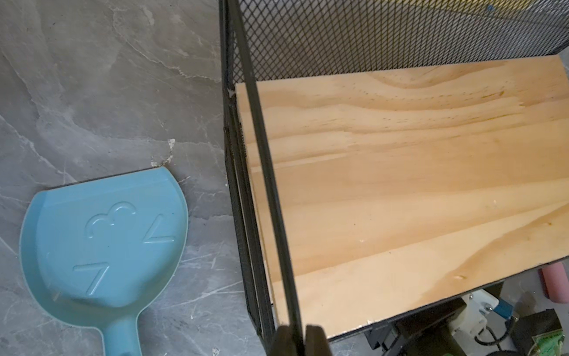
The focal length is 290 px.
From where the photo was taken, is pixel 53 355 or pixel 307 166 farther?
pixel 53 355

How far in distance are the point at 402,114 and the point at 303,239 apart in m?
0.107

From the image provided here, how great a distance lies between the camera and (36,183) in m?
0.294

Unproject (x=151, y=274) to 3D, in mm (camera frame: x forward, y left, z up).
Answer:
(297, 132, -90)

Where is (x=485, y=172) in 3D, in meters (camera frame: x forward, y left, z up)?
(0.205, -0.144, 0.003)

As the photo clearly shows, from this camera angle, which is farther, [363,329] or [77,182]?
[77,182]

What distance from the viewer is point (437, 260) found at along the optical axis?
0.184 meters

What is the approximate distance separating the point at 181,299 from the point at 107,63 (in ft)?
0.828

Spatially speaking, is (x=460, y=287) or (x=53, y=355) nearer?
(x=460, y=287)

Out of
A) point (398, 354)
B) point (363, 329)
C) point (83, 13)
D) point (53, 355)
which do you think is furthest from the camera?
point (83, 13)

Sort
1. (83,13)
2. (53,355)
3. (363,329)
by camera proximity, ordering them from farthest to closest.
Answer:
(83,13)
(53,355)
(363,329)

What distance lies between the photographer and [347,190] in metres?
0.184

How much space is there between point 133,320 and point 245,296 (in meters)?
0.104

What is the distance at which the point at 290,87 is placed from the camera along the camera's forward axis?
0.627 feet

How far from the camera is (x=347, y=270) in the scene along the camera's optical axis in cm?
17.3

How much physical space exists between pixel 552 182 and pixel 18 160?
47.1cm

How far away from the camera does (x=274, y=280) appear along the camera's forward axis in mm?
160

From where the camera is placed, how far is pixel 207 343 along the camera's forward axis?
296 millimetres

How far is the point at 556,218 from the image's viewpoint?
211 mm

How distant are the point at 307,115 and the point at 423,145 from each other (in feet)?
0.273

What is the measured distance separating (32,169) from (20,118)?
51 millimetres

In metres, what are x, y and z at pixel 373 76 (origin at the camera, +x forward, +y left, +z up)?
(0.204, -0.063, 0.066)

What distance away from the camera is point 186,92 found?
0.342m
